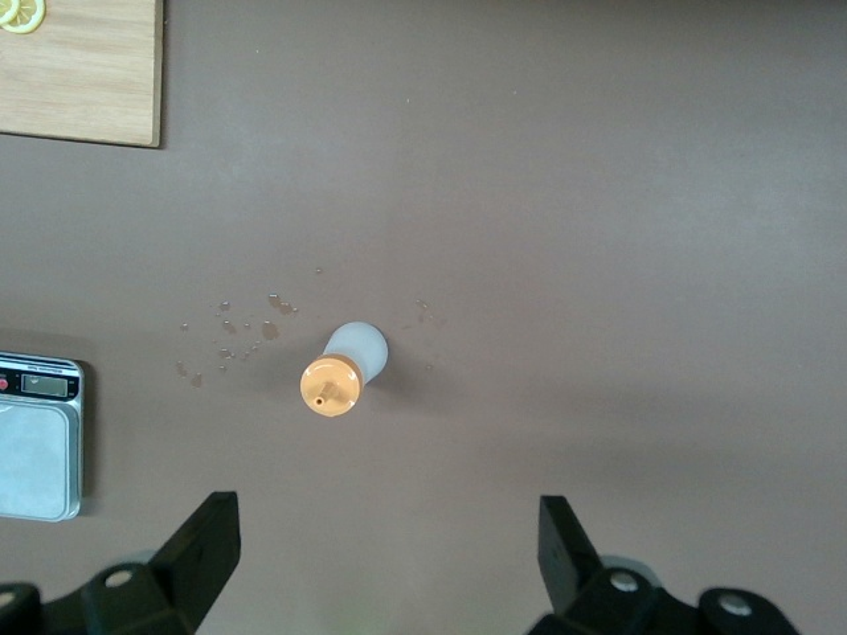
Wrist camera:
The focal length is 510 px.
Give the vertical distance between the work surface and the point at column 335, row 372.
16.5 cm
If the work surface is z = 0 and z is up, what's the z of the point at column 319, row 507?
0.0 cm
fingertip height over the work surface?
44.3 cm
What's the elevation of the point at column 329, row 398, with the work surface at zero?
17.8 cm
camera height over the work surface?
59.6 cm
